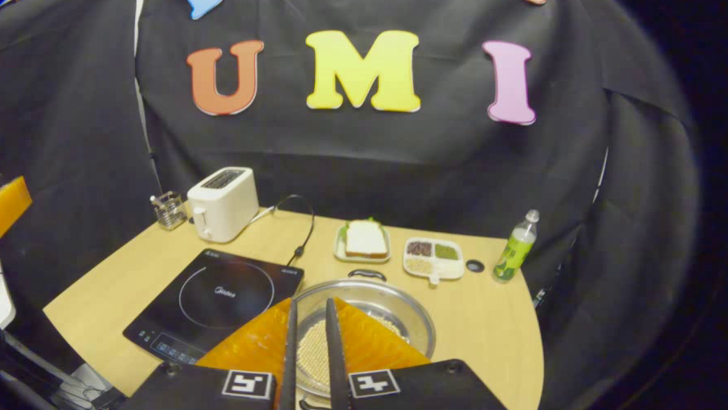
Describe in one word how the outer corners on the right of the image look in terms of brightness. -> dark
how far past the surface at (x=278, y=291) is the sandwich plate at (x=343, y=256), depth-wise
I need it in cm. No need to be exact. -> 20
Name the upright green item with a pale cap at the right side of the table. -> a bottle
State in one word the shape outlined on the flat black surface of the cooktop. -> circle
